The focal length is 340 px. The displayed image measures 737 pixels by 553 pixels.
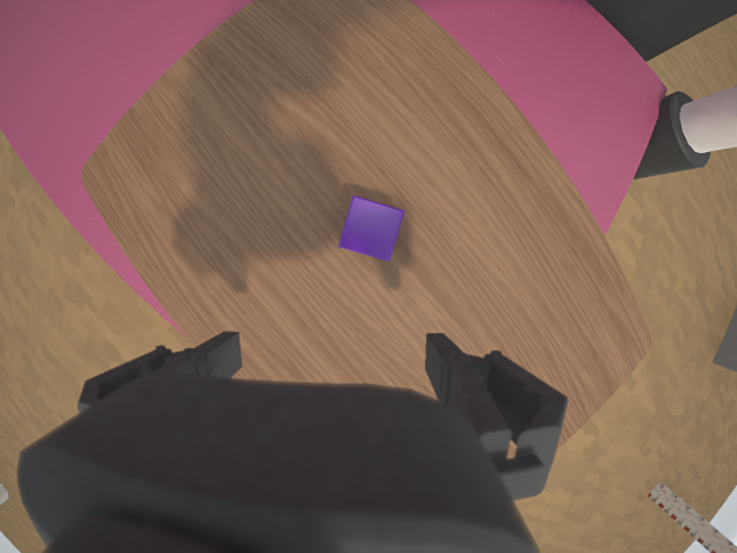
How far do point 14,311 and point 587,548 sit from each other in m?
3.457

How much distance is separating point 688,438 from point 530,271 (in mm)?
2324

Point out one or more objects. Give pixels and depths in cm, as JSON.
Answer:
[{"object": "block", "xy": [371, 228], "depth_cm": 20.5}]

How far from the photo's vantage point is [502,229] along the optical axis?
24.2 cm

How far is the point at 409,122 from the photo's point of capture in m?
0.231

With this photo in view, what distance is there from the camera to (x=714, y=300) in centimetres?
113.6

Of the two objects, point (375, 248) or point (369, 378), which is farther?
point (369, 378)

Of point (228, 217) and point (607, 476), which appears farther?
point (607, 476)

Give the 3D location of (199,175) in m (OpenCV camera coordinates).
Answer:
(-0.130, -0.077, 0.228)

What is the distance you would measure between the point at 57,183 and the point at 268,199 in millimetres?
236

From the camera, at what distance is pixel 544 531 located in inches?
47.66

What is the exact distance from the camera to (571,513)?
3.964ft

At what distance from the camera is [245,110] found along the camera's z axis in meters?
0.225

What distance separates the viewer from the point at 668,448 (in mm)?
1217

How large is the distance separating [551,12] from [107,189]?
17.61 inches

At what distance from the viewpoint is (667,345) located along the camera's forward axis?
1.136 metres

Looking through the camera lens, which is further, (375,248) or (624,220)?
(624,220)

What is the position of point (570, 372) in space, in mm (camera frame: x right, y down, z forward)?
(183, 87, 258)
